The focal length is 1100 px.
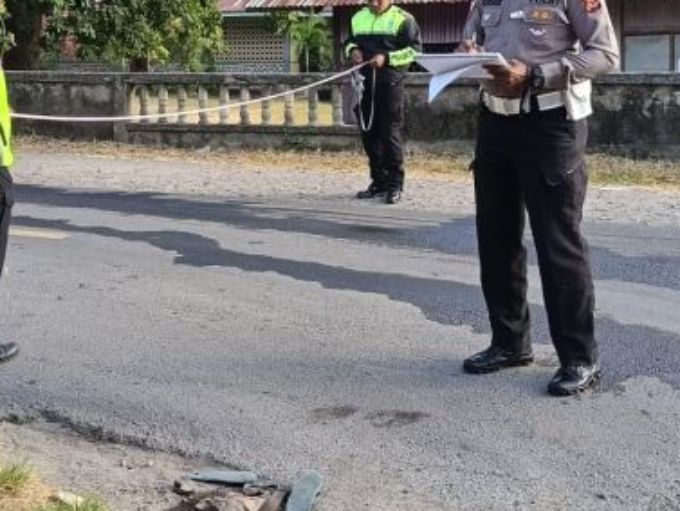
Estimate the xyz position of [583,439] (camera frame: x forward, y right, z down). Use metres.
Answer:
(4.20, 0.90, 0.68)

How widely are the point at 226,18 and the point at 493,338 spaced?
32.1 metres

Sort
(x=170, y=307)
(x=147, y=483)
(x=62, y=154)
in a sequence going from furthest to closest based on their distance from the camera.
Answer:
(x=62, y=154)
(x=170, y=307)
(x=147, y=483)

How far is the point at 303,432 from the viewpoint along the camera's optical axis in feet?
14.1

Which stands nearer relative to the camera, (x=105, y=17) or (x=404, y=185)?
(x=404, y=185)

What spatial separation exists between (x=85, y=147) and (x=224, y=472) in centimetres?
1100

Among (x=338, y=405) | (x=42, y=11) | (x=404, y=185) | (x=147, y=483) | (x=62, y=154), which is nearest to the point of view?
(x=147, y=483)

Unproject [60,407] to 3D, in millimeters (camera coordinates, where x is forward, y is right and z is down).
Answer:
(4629, -1187, 640)

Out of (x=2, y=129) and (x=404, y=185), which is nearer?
(x=2, y=129)

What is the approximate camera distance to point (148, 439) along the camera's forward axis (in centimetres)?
427

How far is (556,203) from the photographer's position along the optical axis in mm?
4545

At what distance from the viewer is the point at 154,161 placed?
1285cm

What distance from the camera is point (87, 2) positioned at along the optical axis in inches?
746

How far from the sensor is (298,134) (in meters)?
13.1

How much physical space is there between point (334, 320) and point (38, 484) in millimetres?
2455

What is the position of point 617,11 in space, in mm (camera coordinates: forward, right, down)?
(17336, 4324, -3821)

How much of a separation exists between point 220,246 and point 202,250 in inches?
6.6

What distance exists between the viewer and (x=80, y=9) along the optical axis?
19.6 meters

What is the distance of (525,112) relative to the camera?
4548 millimetres

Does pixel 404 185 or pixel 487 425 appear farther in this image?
pixel 404 185

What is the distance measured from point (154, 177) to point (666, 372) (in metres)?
7.42

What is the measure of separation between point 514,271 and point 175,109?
10.00 m

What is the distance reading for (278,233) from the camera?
27.1 feet
